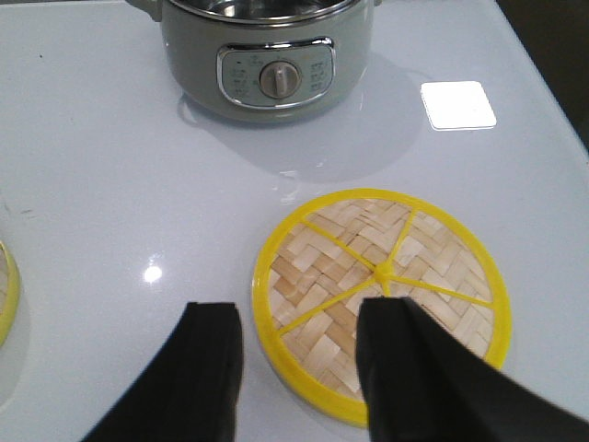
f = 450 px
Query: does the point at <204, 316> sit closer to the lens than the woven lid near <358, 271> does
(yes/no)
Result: Yes.
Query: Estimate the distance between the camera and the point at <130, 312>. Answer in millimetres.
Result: 404mm.
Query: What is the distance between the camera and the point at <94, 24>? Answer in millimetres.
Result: 662mm.
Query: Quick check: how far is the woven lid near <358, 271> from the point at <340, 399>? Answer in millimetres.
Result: 102mm.
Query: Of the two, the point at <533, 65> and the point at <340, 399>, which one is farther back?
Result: The point at <533, 65>.
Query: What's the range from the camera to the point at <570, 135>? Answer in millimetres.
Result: 537mm.
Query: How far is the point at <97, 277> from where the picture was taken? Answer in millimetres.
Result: 424mm.
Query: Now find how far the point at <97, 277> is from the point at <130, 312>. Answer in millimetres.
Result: 51mm.
